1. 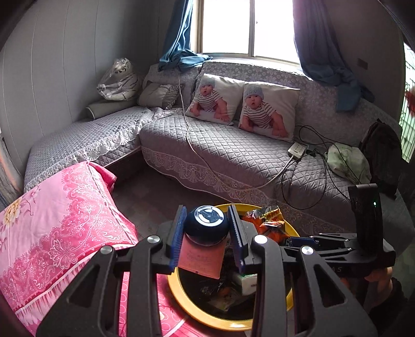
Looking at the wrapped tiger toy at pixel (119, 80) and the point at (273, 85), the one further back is the wrapped tiger toy at pixel (119, 80).
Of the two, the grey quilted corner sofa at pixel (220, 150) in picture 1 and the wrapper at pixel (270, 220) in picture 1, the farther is the grey quilted corner sofa.
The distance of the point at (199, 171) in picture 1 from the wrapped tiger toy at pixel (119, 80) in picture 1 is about 144.4 cm.
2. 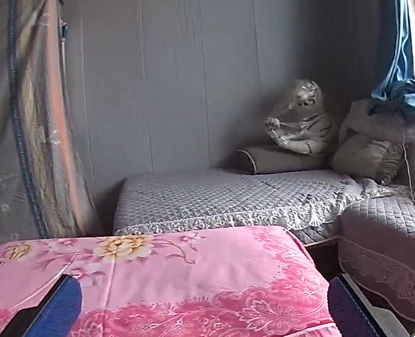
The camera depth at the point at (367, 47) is 219.2 cm.
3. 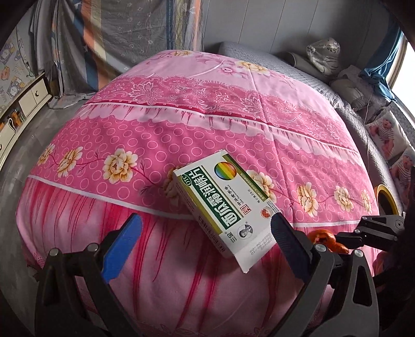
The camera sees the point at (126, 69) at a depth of 115.4 cm.
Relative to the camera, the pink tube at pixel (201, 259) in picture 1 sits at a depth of 10.5 cm.
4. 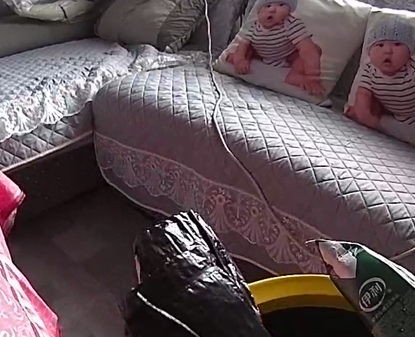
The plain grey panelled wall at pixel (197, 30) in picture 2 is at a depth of 196.0 cm.
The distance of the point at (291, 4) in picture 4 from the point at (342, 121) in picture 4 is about 42.7 cm.
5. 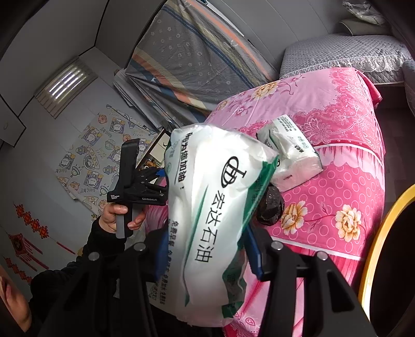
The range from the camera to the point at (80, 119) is 188.3 cm.
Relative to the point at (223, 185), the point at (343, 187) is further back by 8.3 cm.
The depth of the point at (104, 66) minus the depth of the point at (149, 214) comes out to 146.7 cm.
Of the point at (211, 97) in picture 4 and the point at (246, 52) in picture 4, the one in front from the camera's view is the point at (211, 97) in picture 4.
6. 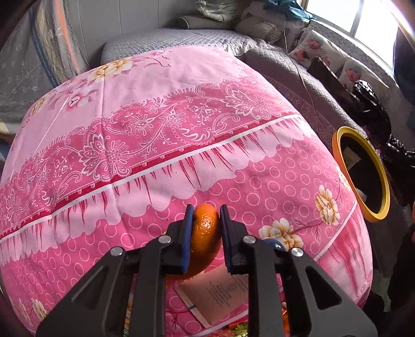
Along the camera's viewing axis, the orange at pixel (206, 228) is 10.2 cm out.
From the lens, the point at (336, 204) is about 15.7 cm away.
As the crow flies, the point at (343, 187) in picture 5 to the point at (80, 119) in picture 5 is 302.1 cm.
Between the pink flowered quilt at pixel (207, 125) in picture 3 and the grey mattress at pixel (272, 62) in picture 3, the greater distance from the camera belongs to the grey mattress.
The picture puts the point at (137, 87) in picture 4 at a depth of 102.9 cm.
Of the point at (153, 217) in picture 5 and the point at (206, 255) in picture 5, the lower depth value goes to the point at (206, 255) in picture 5.
